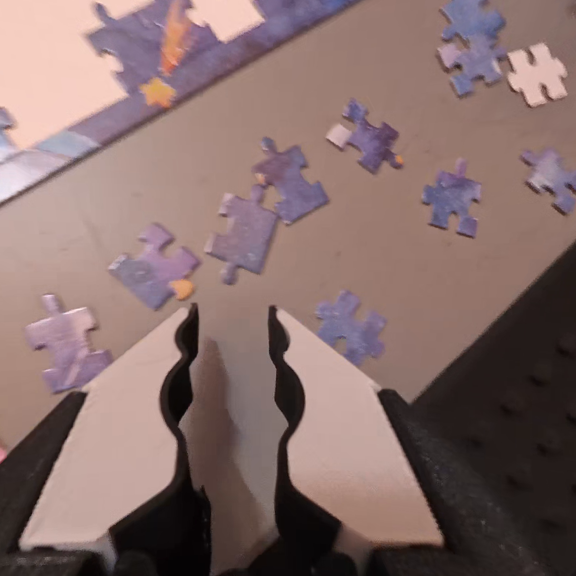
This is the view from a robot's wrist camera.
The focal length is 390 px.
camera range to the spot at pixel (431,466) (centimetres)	7.5
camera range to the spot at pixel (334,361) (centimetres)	10.5
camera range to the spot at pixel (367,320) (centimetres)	20.3
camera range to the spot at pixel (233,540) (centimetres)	15.8
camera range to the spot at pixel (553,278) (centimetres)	23.2
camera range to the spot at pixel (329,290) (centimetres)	20.1
